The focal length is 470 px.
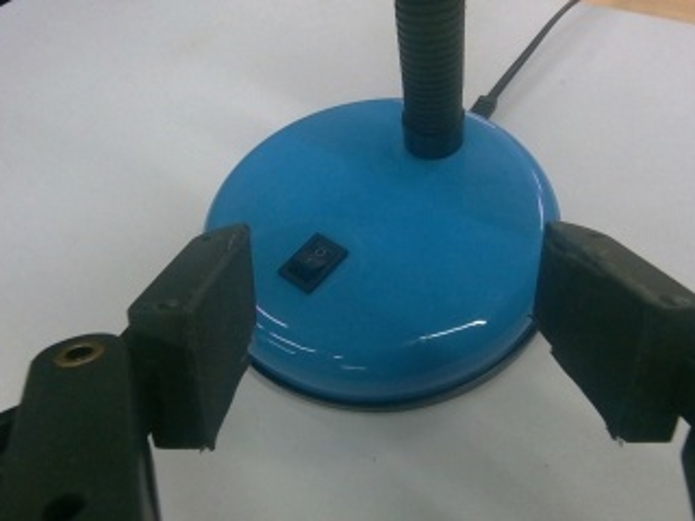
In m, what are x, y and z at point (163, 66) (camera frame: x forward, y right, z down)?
(0.303, -0.117, -0.124)

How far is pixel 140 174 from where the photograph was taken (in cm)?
24.3

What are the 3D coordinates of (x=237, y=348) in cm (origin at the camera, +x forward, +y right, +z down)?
(9.0, -2.1, 1.7)

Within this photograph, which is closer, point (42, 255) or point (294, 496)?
point (294, 496)

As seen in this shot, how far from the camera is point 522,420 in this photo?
0.150 metres

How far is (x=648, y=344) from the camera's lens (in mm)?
72

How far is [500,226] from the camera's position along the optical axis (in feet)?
0.545

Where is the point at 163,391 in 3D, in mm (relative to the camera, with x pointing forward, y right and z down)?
(73, -28, 20)

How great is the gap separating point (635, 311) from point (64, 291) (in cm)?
21.5

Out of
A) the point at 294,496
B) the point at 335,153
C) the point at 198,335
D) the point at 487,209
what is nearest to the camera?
the point at 198,335

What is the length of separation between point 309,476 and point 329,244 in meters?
0.077

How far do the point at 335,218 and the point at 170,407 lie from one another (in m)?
0.113

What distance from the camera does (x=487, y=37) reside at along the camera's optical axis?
27.0 cm

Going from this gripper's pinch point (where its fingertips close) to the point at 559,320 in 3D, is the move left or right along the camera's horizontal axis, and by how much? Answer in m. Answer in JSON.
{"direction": "right", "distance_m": 0.031}

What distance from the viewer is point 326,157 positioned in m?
0.196

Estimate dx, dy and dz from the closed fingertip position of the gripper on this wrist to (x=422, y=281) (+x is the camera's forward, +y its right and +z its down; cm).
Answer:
(4.6, 1.3, 0.0)

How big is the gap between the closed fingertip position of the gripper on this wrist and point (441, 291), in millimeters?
47

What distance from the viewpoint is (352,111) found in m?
0.210

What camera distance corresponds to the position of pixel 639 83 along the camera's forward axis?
23.3cm

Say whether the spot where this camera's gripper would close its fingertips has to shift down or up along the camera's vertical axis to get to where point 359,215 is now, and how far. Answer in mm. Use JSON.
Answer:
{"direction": "up", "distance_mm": 23}

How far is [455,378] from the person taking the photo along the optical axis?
5.95 inches

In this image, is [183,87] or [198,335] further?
[183,87]

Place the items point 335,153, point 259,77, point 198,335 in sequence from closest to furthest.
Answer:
point 198,335, point 335,153, point 259,77

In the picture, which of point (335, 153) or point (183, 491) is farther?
point (335, 153)

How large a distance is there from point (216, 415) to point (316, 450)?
8.5cm

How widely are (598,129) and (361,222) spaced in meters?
0.131
